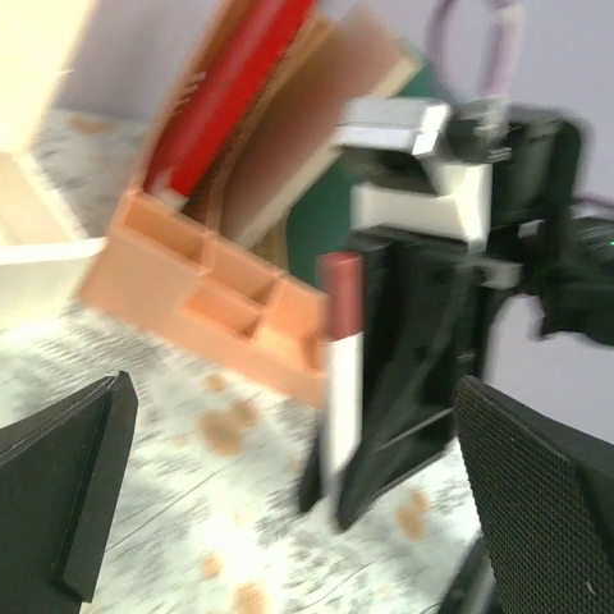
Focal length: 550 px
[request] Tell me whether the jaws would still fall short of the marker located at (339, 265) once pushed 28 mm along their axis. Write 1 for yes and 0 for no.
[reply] 1
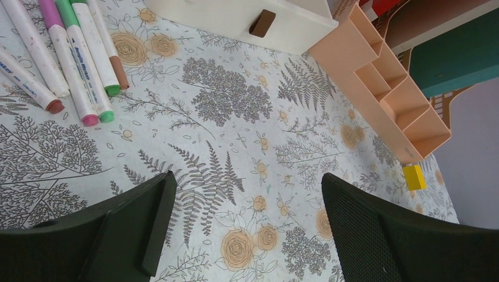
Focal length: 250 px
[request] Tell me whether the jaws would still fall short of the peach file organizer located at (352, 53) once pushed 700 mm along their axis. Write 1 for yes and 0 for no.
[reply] 0
